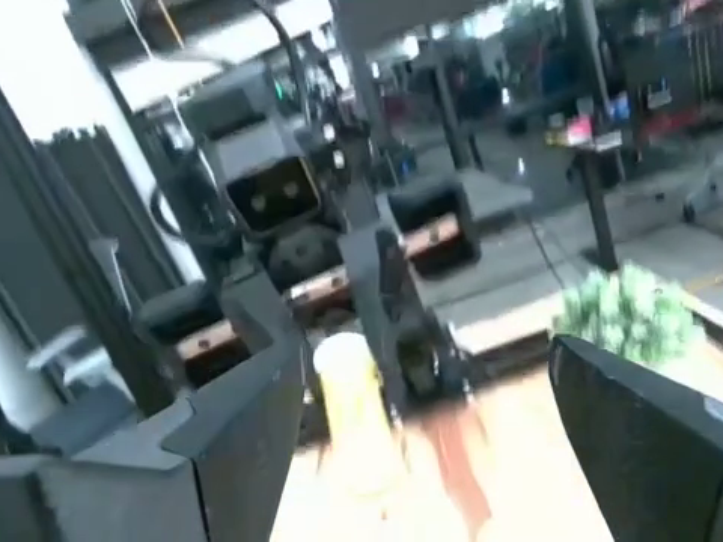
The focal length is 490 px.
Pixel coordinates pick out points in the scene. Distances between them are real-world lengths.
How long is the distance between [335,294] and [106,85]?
12.193 ft

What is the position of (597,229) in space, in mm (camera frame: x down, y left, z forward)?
(-231, -1319, 2646)

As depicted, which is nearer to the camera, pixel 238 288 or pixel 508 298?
pixel 238 288

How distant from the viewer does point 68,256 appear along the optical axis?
0.61 m

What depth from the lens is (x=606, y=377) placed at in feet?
0.26

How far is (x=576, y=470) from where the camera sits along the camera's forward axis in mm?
491

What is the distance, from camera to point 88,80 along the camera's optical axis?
3.21m

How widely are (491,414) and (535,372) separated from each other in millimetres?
97

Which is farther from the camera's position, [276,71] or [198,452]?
[276,71]

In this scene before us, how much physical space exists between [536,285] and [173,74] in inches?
110.07

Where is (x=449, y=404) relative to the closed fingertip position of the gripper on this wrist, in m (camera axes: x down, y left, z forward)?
(0.167, -0.107, 0.565)

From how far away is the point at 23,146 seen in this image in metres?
0.58

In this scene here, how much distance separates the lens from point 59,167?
288.7 centimetres

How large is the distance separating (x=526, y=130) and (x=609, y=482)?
3.84m

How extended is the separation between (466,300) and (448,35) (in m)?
1.86

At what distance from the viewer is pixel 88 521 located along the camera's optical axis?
0.138 feet

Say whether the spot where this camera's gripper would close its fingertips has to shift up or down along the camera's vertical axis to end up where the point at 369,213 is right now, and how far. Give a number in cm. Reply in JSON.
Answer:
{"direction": "up", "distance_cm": 5.0}

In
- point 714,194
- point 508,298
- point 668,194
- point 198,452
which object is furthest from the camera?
point 668,194

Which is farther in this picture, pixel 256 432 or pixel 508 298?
pixel 508 298

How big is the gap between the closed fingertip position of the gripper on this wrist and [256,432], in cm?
4.6

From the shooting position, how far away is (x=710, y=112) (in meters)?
2.03

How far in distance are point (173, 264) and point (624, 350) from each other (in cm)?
327.1

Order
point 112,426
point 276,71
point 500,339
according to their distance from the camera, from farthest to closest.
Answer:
point 112,426, point 500,339, point 276,71

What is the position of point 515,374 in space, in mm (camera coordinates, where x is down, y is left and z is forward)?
(146, -220, 679)

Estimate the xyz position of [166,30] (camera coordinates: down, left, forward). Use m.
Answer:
(-1.550, 1.253, 3.191)

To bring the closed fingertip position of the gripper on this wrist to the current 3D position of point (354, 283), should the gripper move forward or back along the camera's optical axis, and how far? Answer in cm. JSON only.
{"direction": "forward", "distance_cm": 13.4}

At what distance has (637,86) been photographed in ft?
6.52
